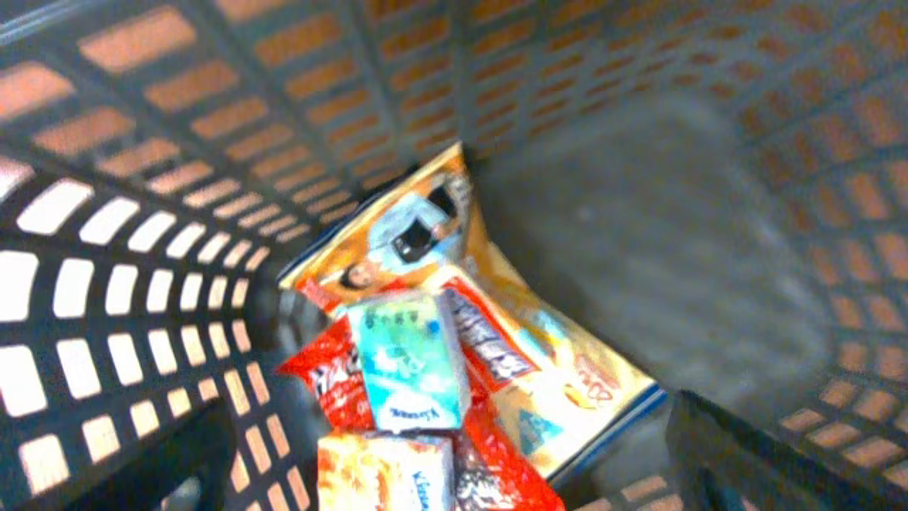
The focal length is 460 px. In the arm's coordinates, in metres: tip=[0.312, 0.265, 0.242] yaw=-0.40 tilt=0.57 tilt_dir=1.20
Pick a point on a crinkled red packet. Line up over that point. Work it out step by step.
Crinkled red packet: pixel (322, 364)
Spot straight below the gripper: (458, 350)
Gap right in the image ≈ -0.086 m
Gap up in the image ≈ -0.014 m
Image right, in the arm's axes = (cos(yaw), sin(yaw)) = (cos(-0.40), sin(-0.40)) = (0.921, -0.389)
Image up, in the arm's axes = (-sin(yaw), cos(yaw)) = (0.389, 0.921)
Move = gap right × image right + gap up × image up = -0.086 × (0.921, -0.389) + (-0.014) × (0.389, 0.921) = (-0.085, 0.021) m
Target = tip + move = (0.312, 0.265) + (-0.085, 0.021) = (0.227, 0.286) m
Length of the move = √((-0.085)² + 0.021²) = 0.088 m
Lined up already (within 0.02 m)? 0.088 ≥ 0.02, so no
